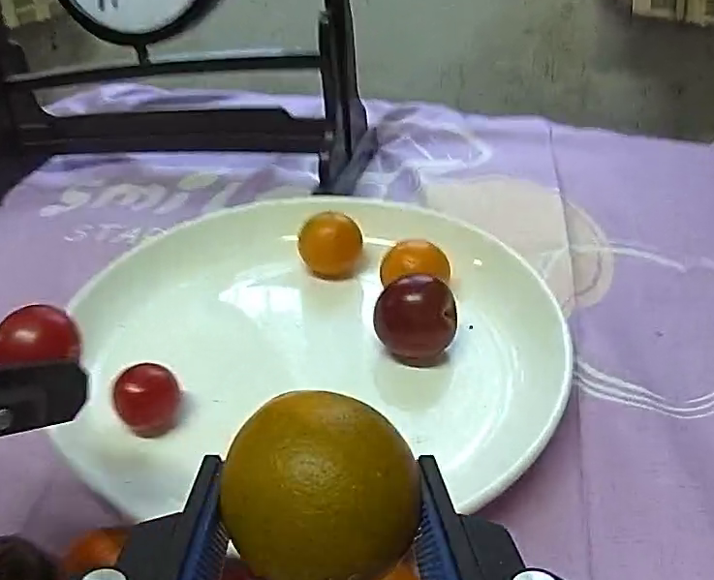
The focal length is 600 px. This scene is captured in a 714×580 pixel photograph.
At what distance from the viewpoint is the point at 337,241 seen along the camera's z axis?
348 mm

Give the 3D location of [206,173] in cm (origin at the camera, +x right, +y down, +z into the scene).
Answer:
(-12.7, -10.0, 49.4)

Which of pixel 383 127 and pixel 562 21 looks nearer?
pixel 383 127

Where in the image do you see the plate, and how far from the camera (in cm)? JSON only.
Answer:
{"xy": [220, 321], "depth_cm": 33.0}

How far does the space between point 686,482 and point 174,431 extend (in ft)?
0.771

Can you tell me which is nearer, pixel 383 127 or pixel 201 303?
pixel 201 303

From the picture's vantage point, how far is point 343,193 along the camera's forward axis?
0.442 meters

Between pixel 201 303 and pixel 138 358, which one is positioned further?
pixel 201 303

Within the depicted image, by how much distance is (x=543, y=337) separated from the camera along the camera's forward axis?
0.917 ft

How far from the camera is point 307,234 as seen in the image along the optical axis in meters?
0.354

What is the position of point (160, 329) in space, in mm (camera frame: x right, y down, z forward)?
(-111, 22, 324)

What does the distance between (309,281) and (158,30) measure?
24.8 centimetres

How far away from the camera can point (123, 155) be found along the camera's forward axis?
53.8 cm

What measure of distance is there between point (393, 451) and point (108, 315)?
0.838 feet

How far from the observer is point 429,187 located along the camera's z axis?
44.2 centimetres

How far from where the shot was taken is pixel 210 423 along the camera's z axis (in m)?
0.268

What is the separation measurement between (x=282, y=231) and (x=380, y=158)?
0.154m

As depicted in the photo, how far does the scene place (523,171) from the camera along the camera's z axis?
44.8cm
